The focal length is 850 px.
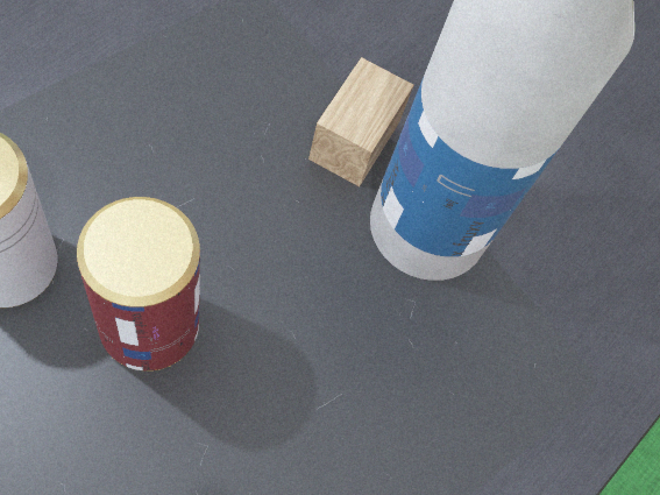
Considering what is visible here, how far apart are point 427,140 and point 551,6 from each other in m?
0.121

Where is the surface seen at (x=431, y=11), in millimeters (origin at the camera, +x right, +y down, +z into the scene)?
(84, -197, 720)

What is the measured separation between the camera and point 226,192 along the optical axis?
2.024 feet

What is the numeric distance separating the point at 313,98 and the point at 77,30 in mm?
191

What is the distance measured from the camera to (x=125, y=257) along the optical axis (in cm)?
45.2

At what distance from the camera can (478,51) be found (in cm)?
41.0

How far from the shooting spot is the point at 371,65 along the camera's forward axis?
2.051 ft

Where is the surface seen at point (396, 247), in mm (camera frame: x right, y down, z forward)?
(46, 0, 591)

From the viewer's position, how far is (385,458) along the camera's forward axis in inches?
21.64

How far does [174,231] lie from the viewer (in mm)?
463

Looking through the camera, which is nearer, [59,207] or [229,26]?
[59,207]

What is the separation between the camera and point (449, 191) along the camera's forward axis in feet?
1.655

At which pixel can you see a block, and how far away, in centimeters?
[360, 121], 60.2 centimeters

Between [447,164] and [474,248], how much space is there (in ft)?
0.335

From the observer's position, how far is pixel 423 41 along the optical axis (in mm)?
704

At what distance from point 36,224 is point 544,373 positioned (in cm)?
35.0
